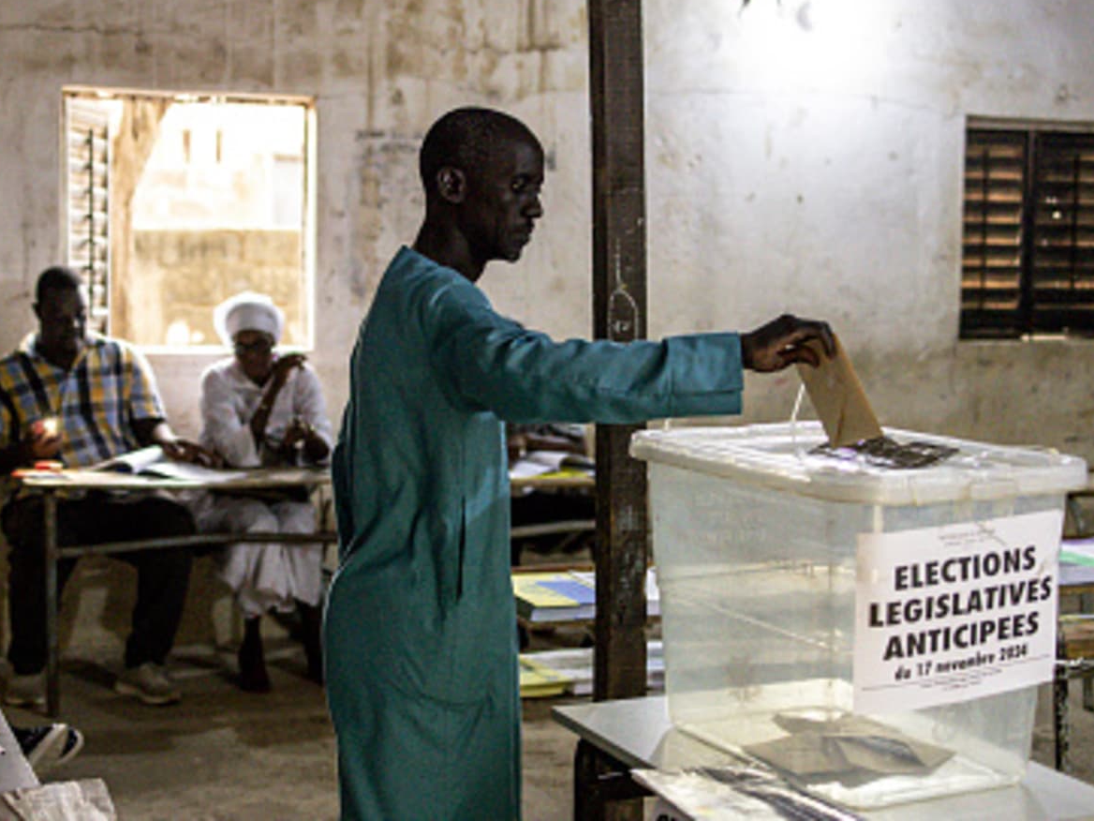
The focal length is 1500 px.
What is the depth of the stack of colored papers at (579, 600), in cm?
389.6
